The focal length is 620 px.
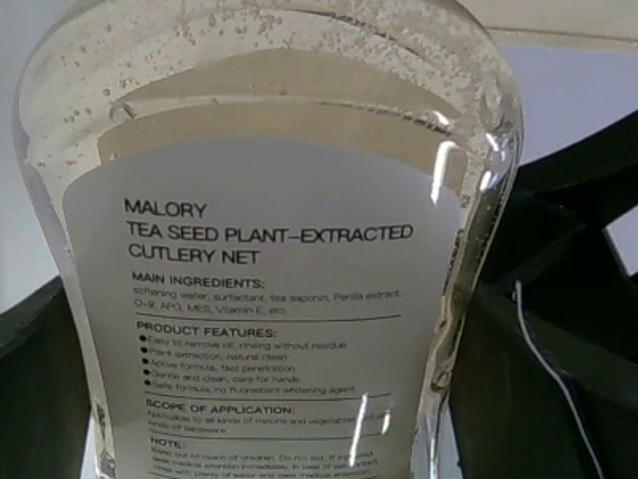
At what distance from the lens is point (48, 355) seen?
101 millimetres

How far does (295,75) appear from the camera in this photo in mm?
91

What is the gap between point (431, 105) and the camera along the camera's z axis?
9.6 cm

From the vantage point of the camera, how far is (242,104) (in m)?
0.09

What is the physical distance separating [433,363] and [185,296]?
0.165ft

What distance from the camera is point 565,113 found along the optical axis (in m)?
0.70

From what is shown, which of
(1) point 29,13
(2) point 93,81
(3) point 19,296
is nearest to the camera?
(2) point 93,81

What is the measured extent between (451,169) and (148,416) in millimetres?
70

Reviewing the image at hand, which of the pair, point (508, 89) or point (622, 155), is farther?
point (622, 155)

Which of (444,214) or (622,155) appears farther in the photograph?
(622,155)

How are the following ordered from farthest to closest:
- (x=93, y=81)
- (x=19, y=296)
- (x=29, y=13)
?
(x=19, y=296) → (x=29, y=13) → (x=93, y=81)

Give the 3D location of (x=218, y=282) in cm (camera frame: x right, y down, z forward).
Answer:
(-1.7, 0.7, 10.3)

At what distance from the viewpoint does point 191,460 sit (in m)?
0.12

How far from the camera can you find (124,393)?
113mm

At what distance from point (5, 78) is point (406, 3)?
121mm

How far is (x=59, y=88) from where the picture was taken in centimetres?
9.1

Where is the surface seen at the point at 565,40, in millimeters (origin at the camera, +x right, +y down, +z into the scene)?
(165, -134, 414)

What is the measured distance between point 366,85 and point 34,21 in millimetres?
121

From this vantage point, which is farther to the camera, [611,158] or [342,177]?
[611,158]

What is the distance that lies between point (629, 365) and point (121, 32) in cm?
8.8

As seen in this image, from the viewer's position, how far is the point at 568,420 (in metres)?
0.08

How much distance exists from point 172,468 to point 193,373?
0.03m

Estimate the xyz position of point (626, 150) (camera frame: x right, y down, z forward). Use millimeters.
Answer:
(89, -26, 182)
